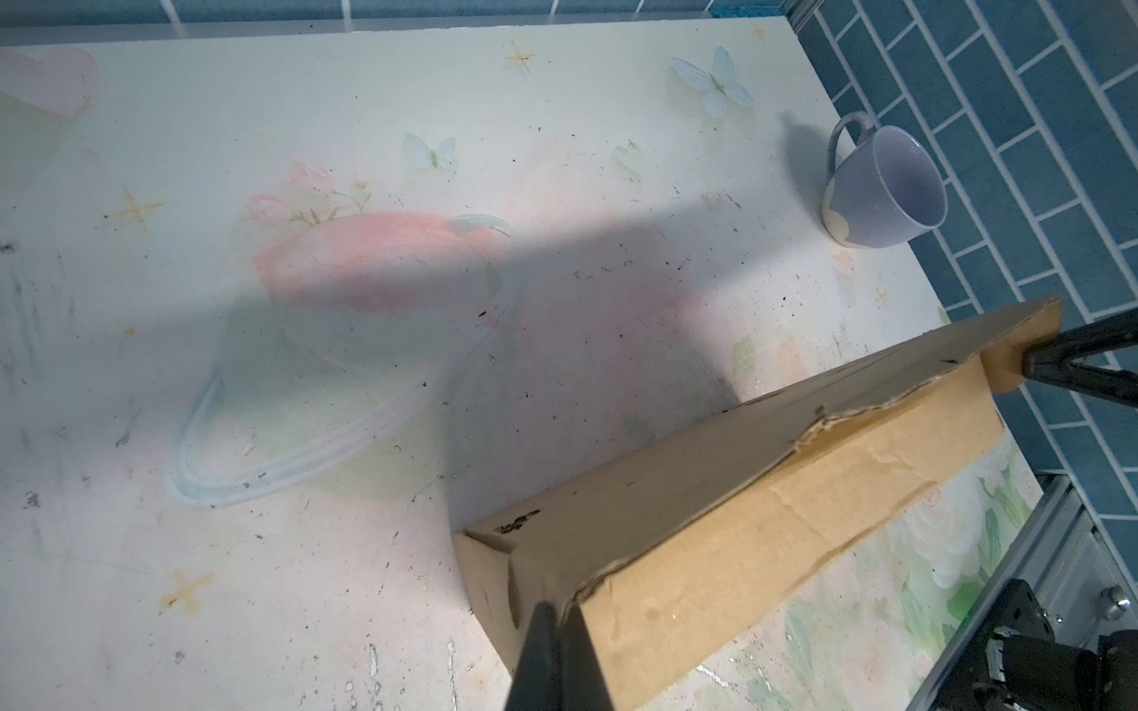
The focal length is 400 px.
1. Could you tell me the width of the mug? A rough figure will do. Answer in a sentence.
The true width of the mug is 128 millimetres.
2. What's the depth to the box? A rough figure will do. Answer in a sentence.
The camera is separated from the box by 131 millimetres.
